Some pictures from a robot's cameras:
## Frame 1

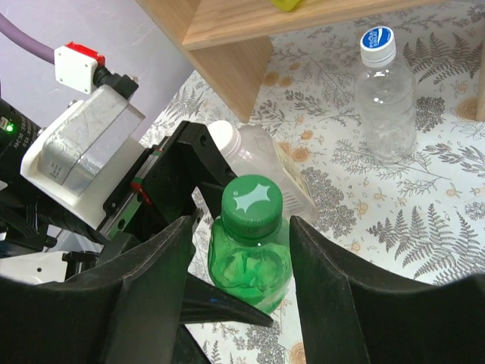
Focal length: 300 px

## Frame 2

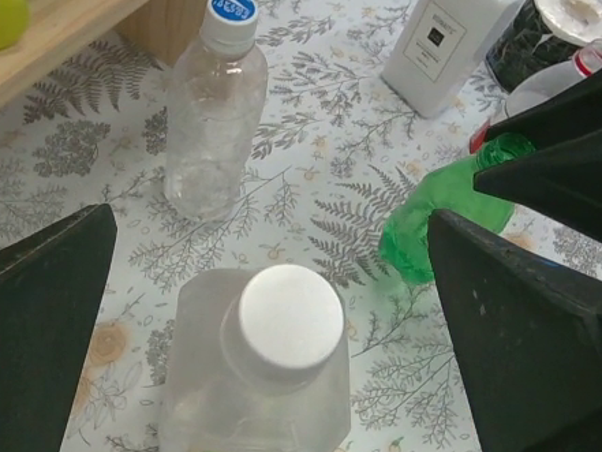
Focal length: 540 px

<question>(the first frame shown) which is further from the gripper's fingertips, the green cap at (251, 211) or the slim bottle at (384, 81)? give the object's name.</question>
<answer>the slim bottle</answer>
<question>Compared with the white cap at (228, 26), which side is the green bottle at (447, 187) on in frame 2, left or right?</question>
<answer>right</answer>
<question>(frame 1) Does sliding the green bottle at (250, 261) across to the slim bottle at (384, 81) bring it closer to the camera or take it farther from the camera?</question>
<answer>farther</answer>
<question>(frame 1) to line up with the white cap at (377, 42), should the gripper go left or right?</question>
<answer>right</answer>
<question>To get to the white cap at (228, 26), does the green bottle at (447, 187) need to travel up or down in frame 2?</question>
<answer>up</answer>
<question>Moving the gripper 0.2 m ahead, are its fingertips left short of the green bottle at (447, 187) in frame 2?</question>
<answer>no</answer>
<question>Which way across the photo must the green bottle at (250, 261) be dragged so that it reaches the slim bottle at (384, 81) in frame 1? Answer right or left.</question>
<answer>right</answer>
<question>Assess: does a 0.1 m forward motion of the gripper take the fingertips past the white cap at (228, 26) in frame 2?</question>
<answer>no</answer>
